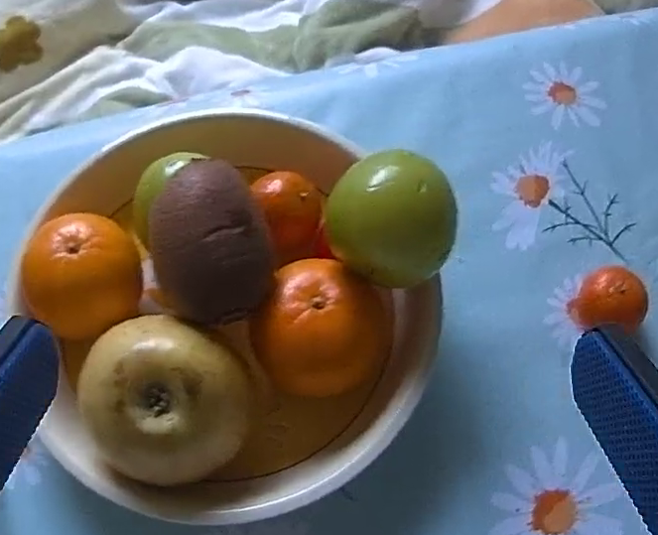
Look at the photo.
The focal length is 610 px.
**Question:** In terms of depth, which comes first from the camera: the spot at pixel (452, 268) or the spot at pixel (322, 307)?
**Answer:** the spot at pixel (322, 307)

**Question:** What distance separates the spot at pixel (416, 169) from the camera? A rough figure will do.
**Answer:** 0.23 metres

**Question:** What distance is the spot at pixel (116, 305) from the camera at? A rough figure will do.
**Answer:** 0.26 metres

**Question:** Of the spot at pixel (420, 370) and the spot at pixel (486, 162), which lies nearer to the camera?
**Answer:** the spot at pixel (420, 370)

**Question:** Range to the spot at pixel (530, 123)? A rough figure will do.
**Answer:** 0.34 metres

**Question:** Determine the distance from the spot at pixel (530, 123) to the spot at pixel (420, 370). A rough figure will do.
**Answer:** 0.17 metres

